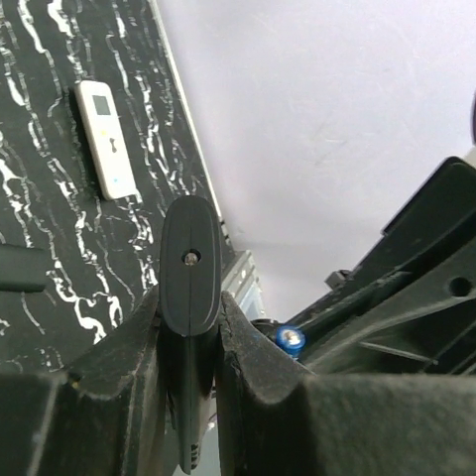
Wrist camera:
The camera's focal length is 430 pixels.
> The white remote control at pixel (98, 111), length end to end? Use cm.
Around 13.0 cm
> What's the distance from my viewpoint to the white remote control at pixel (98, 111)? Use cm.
Around 47.3 cm
